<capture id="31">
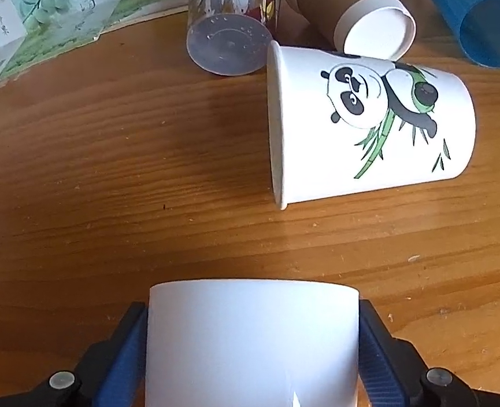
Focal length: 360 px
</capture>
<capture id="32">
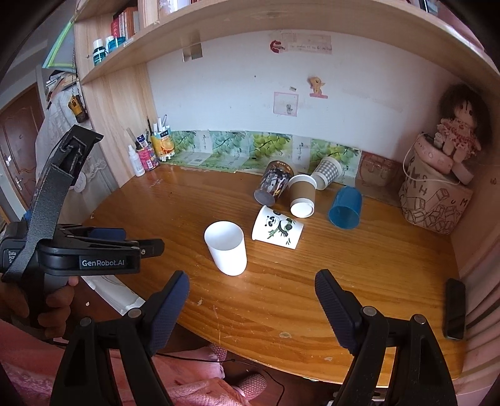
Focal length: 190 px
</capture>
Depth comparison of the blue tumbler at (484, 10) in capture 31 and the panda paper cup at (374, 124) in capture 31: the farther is the blue tumbler.
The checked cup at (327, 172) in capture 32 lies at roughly 47.6cm from the camera.
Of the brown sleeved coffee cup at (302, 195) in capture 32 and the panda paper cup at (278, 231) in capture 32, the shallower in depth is the panda paper cup.
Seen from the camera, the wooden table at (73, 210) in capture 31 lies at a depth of 19.6cm.
